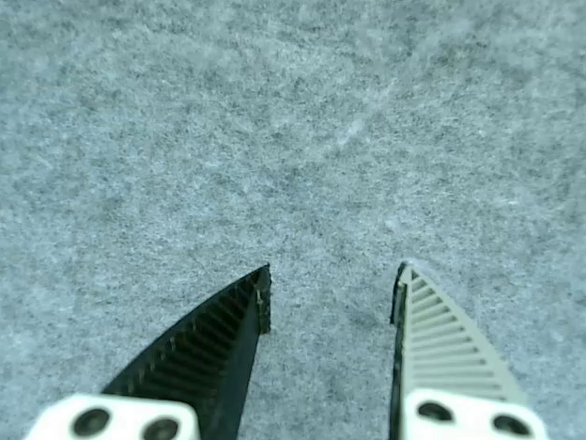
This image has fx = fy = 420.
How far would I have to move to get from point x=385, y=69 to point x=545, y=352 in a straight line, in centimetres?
about 11.7 centimetres
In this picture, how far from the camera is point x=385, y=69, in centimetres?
about 13.5 centimetres
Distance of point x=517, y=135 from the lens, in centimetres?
about 13.9 centimetres
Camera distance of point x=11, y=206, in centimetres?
about 14.5 centimetres
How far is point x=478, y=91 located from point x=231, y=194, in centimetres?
about 8.7 centimetres
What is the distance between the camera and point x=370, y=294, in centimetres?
about 15.2 centimetres
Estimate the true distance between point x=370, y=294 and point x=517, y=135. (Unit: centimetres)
about 7.2 centimetres
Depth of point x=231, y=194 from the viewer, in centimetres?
about 14.4 centimetres
